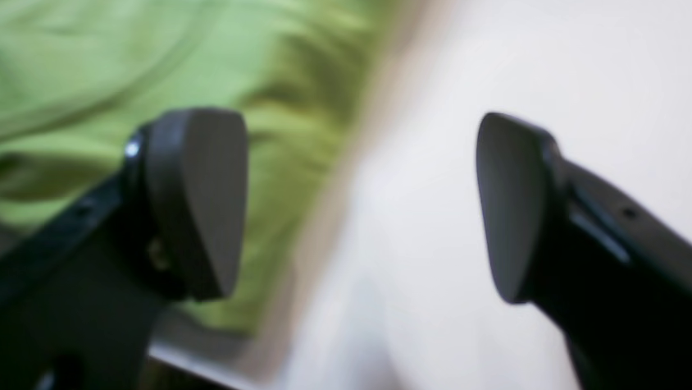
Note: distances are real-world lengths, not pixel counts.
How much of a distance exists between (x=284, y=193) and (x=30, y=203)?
0.10m

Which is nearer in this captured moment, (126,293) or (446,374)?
(126,293)

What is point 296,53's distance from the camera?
0.18 m

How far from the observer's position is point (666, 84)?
0.17 metres

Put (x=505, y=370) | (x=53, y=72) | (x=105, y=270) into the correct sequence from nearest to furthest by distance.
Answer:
(x=105, y=270)
(x=505, y=370)
(x=53, y=72)

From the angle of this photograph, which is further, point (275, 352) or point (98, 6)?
point (98, 6)

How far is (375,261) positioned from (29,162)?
14.2 cm

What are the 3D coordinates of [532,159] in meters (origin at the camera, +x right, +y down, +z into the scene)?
(0.032, -0.006, 0.077)

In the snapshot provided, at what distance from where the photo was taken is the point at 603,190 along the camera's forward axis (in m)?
0.07

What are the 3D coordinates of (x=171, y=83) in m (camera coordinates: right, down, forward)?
(-0.074, -0.048, 0.192)

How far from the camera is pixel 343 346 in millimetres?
167

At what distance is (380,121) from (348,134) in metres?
0.01

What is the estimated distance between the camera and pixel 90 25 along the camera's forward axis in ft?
0.69

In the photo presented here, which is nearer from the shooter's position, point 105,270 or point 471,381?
point 105,270

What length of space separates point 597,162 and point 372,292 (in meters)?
0.10

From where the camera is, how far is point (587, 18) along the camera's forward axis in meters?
0.18

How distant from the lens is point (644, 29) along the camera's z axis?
17.8 centimetres

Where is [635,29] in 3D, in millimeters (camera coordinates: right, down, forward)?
(120, -69, 179)

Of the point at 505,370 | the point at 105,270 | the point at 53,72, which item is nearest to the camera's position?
the point at 105,270

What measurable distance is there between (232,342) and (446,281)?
0.08 metres

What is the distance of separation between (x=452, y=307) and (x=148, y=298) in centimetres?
11.3

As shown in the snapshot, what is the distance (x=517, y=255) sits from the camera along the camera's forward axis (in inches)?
3.24

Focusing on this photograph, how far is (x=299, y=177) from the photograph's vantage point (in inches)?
7.09
